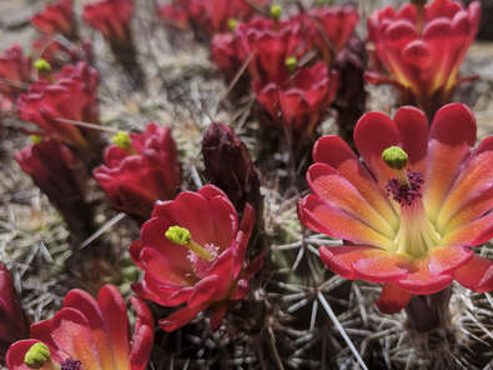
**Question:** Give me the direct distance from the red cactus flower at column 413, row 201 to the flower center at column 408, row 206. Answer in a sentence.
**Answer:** The distance of the red cactus flower at column 413, row 201 from the flower center at column 408, row 206 is about 0.2 cm.

